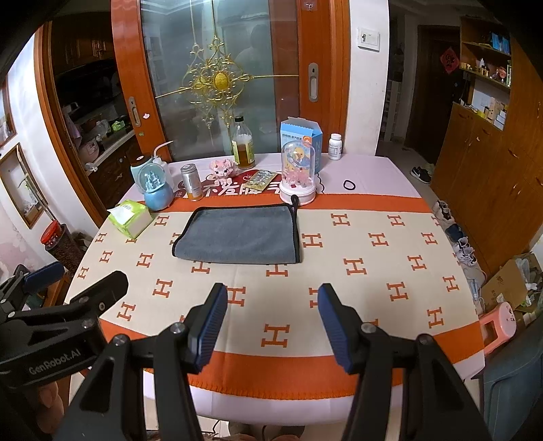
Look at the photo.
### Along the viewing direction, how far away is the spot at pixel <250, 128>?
around 0.808 m

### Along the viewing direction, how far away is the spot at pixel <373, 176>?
around 0.680 m

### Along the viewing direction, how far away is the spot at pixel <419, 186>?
around 1.851 m

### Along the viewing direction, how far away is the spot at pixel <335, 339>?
around 0.091 m

